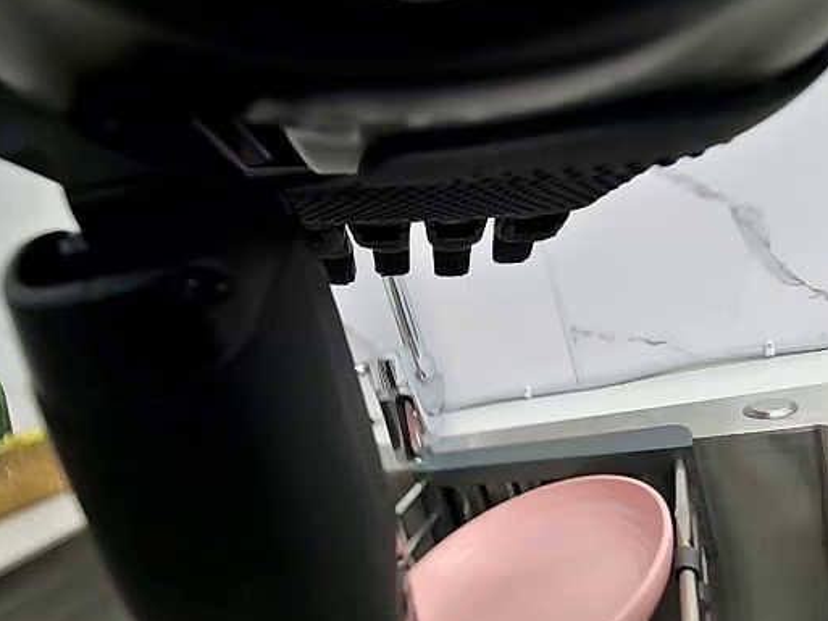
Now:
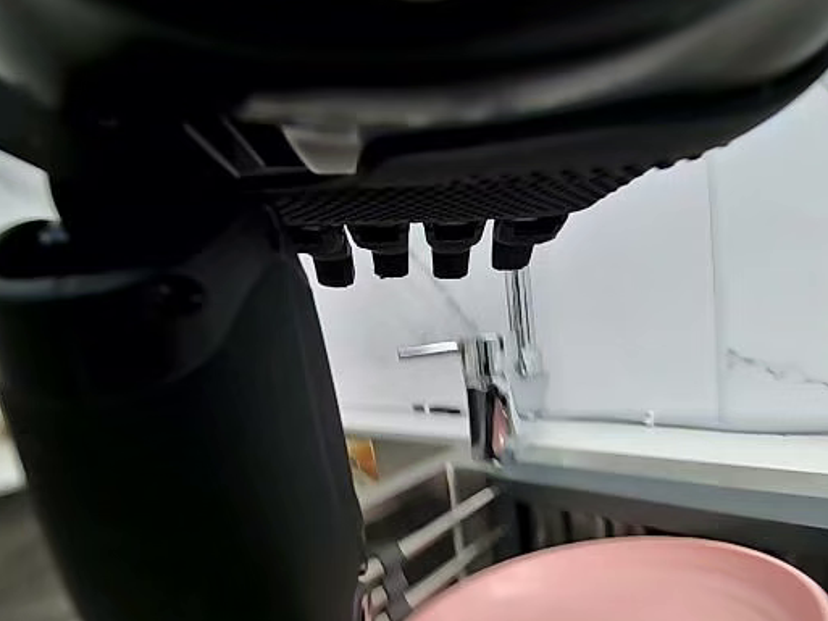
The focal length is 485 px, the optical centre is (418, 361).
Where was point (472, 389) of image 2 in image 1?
[384, 401]
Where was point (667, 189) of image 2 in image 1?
hidden
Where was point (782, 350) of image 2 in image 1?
[609, 321]
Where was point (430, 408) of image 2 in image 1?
hidden
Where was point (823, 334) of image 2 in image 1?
[634, 303]
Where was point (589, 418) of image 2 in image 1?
[483, 403]
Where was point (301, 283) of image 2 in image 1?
on the gripper
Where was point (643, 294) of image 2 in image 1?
[502, 294]
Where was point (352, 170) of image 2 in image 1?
on the gripper
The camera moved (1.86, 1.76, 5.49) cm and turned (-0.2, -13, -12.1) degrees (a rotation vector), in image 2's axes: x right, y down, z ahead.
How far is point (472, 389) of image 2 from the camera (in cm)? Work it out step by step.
Match in image 1: (384, 401)
Lens distortion: small
With the camera's turn undone = (384, 401) rotated by (0.2, 13, 12.1) degrees = (486, 403)
Disparity in x = 486 − 472 = 14 px
Pixels from centre = 486 − 418 = 68 px
Depth = (focal length × move right − pixels from centre × move ahead) / disparity = (485 × 1.86 − 68 × 5.49) / 14 = (902.1 − 373.32) / 14 = 528.78 / 14 = 37.8 cm
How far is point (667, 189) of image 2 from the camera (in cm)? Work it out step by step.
Match in image 1: hidden, so can't triangulate
Depth ≈ 39.6 cm
